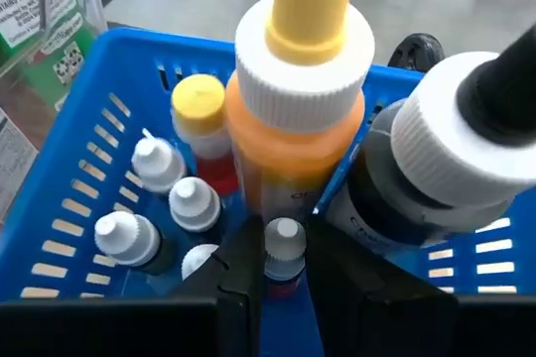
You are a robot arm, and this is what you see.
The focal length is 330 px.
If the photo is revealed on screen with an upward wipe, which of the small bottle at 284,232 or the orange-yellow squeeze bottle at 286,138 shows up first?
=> The small bottle
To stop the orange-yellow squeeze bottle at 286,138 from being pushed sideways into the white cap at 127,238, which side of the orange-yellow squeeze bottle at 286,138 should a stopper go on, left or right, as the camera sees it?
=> Left
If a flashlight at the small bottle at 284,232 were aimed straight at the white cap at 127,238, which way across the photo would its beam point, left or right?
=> Left
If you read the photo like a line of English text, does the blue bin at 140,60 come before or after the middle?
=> Before
